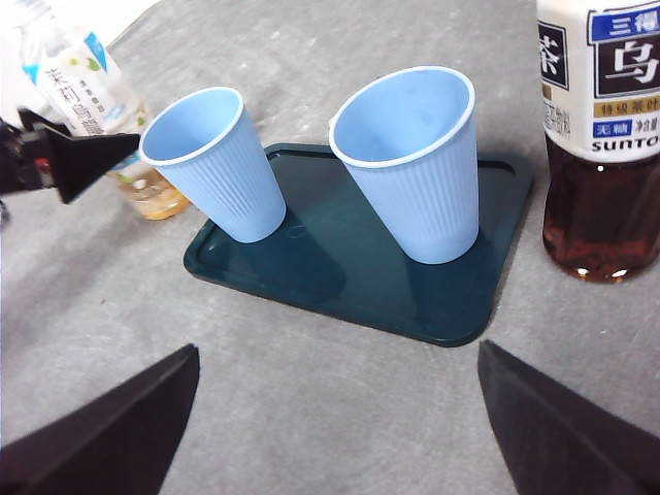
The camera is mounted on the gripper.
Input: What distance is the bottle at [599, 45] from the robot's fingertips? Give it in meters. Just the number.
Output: 0.146
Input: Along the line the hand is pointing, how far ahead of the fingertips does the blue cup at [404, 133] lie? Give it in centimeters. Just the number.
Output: 21.6
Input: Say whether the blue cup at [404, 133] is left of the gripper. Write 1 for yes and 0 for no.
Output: 0
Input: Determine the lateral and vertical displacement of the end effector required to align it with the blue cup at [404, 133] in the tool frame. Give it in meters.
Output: right 0.044, then up 0.029
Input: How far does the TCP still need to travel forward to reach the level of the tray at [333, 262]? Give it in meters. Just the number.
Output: 0.226
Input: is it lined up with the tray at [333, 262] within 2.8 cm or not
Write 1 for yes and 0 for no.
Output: 0
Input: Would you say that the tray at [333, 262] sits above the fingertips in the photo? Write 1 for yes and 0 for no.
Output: 1
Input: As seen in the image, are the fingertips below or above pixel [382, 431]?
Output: above
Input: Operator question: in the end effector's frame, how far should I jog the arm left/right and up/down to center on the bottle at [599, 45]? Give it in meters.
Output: right 0.094, then up 0.079
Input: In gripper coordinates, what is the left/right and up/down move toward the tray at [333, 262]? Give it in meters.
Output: left 0.004, then down 0.070
